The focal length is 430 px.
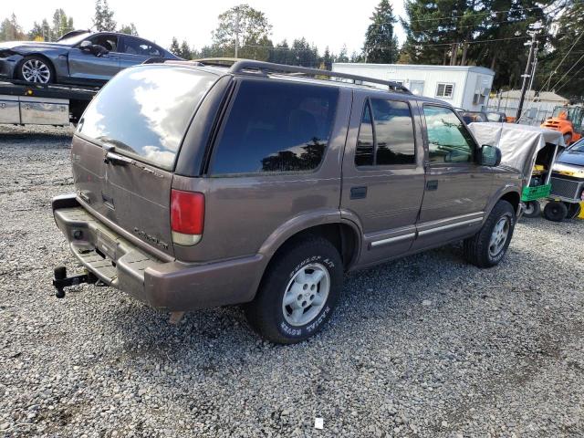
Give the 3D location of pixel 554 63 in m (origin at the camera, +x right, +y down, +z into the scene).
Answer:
(25.77, -15.28, 42.72)

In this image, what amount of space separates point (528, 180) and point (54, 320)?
24.4 feet

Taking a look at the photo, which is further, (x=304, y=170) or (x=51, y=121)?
(x=51, y=121)

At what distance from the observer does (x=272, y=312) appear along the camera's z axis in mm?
3006

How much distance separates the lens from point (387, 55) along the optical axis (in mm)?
62062

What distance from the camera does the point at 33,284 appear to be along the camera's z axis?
377cm

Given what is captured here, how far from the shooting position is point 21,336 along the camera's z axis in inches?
120

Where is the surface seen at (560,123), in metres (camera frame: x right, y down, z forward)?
(12.75, -4.53, 20.64)

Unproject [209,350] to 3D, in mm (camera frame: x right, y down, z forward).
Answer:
(-591, 943, 3111)

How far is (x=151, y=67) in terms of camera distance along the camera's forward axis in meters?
3.25

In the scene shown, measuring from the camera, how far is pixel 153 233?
2.70m

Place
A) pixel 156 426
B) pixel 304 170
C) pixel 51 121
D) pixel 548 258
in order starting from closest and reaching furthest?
pixel 156 426, pixel 304 170, pixel 548 258, pixel 51 121

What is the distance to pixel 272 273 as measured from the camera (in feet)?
9.62

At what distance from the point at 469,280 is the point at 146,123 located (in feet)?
12.5

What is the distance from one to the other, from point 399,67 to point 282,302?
3066 centimetres

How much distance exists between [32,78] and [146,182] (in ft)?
32.3

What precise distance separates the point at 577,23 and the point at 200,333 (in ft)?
166

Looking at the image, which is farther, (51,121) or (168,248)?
(51,121)

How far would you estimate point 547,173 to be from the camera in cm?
805

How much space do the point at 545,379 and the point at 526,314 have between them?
1116 millimetres

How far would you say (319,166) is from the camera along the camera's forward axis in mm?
3029

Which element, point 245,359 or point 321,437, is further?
point 245,359

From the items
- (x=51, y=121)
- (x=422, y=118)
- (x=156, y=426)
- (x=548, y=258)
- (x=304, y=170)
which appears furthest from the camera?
(x=51, y=121)
